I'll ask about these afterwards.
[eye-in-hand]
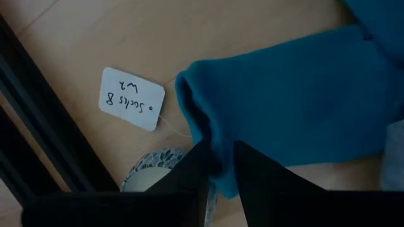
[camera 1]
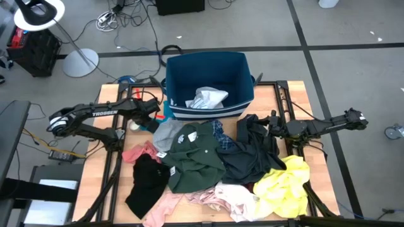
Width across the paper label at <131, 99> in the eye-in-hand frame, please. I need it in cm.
I'd put it at 3.2 centimetres.

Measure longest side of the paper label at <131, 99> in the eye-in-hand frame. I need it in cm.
Around 4.7 centimetres, longest side.

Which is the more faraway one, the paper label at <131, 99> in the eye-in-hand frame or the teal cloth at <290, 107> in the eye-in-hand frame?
The paper label is deeper.

